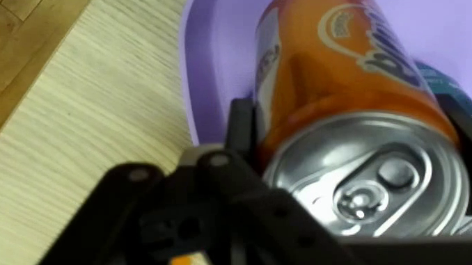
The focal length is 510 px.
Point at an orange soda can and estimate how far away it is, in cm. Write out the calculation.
Pixel: (356, 133)
Endpoints: (256, 114), (437, 103)
Size in the image = √((437 - 256)² + (114 - 103)²) = 181 px
Real size ≈ 4.8 cm
Distance = focal length · real size / size in the image = 510 · 4.8 / 181 = 13.5 cm
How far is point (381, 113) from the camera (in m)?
0.12
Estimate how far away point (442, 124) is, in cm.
12.8
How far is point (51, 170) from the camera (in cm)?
32.4
